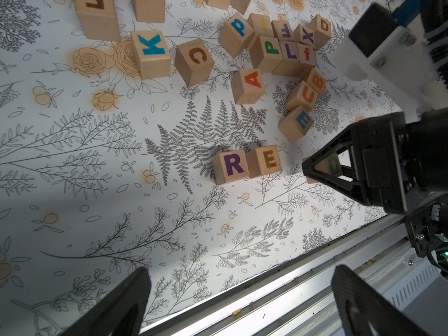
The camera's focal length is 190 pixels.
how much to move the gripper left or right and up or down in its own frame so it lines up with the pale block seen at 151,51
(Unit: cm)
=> Left by 8 cm, up by 10 cm.
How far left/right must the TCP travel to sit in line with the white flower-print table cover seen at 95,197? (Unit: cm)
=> Left by 13 cm.
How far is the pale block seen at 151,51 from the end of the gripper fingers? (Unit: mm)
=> 196 mm.
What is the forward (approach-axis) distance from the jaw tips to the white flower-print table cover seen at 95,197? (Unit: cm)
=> 8 cm.
